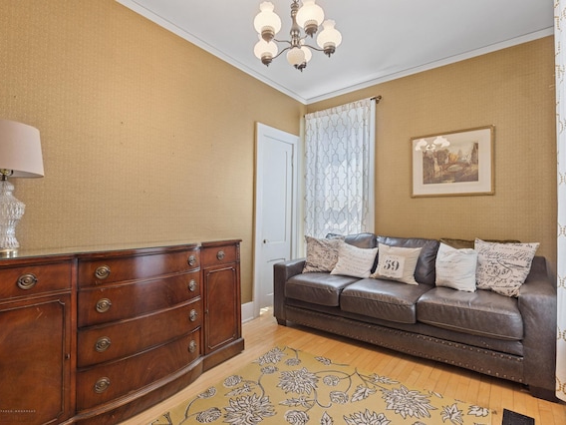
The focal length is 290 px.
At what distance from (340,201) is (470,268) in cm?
178

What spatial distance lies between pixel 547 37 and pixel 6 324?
14.6ft

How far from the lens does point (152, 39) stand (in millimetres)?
2587

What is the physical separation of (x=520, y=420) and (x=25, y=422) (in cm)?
261

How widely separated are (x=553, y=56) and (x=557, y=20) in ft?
3.72

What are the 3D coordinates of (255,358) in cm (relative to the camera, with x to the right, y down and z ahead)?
(-22, 122, 248)

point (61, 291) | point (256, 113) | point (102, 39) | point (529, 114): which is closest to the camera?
point (61, 291)

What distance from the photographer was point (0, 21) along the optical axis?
1.86 meters

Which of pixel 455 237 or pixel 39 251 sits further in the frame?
pixel 455 237

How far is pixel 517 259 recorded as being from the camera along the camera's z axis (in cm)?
232

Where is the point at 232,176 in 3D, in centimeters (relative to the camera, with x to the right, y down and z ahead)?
(-55, -40, 330)

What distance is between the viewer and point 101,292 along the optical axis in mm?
1721

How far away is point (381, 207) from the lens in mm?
3617

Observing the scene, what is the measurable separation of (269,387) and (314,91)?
358 cm

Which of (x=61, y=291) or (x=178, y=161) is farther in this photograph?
(x=178, y=161)

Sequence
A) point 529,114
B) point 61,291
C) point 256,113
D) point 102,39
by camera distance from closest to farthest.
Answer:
1. point 61,291
2. point 102,39
3. point 529,114
4. point 256,113

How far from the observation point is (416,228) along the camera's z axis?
3.36 metres

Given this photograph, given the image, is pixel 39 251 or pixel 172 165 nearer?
pixel 39 251

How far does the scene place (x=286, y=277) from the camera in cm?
314

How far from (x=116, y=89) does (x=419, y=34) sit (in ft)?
8.95

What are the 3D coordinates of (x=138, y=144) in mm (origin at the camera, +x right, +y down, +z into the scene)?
(-1196, -566, 2501)

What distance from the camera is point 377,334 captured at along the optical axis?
2531 mm

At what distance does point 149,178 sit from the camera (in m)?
2.58
